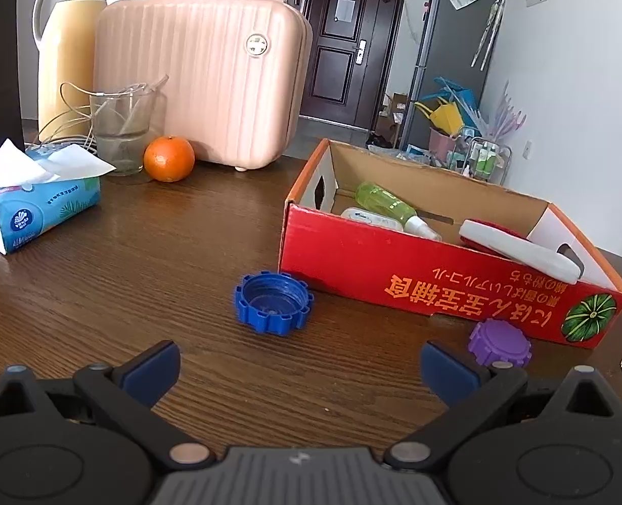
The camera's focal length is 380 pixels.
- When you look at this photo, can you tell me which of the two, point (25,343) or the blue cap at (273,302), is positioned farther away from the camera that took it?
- It would be the blue cap at (273,302).
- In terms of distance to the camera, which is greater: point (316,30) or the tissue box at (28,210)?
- My answer is point (316,30).
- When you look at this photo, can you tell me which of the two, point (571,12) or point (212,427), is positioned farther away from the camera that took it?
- Point (571,12) is the more distant one.
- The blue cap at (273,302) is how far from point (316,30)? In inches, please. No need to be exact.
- approx 183 in
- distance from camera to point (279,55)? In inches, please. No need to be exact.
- 16 in, roughly.
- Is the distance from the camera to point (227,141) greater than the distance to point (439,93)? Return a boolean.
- false
